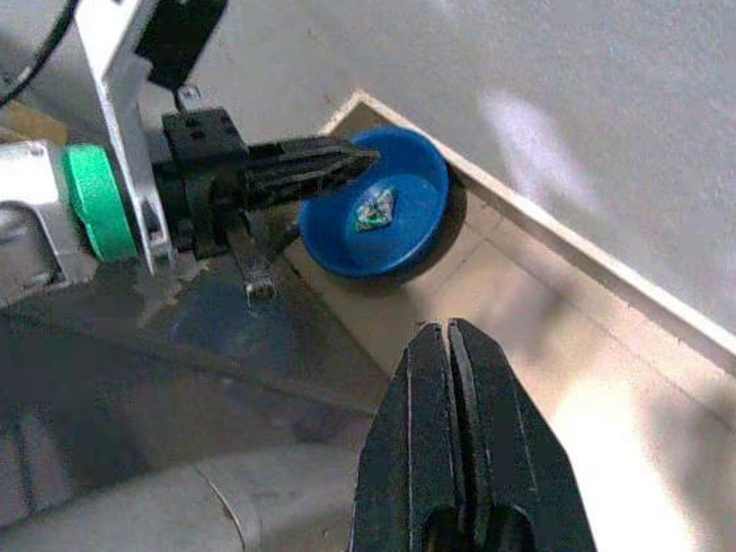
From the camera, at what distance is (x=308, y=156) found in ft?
0.890

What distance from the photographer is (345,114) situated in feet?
3.471

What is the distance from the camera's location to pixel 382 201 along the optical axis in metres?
1.008

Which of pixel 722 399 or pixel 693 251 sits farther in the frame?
pixel 722 399

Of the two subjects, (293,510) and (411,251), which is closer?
(293,510)

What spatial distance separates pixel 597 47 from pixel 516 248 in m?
0.575

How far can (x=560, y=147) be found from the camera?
530 millimetres

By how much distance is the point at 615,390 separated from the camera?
29.47 inches

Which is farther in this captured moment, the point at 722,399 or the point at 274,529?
the point at 722,399

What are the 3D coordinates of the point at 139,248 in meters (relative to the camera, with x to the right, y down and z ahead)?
(-0.102, -0.012, 0.240)

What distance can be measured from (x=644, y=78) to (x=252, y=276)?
278 millimetres

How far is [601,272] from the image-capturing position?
742 mm

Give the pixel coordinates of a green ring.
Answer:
(89, 202)

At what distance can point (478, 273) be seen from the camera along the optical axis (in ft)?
3.006

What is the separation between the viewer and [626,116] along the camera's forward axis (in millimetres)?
385

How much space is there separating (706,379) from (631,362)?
0.312ft

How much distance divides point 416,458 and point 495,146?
0.673 meters

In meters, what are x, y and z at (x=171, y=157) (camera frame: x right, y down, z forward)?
(-0.089, -0.053, 0.240)
